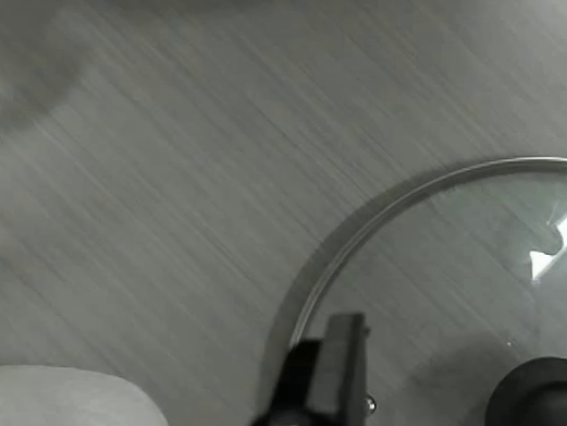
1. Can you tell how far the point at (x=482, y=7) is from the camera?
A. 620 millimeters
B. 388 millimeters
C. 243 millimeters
B.
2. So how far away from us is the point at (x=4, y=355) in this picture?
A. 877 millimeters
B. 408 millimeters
B.
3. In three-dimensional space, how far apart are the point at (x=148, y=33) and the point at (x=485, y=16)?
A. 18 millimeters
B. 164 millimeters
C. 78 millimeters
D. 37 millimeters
B.
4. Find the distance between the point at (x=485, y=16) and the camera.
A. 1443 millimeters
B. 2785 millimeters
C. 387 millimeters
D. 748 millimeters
C.
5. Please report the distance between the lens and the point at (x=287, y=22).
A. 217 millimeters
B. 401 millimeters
B.
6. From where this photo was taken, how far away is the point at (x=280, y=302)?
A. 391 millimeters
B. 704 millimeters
A.
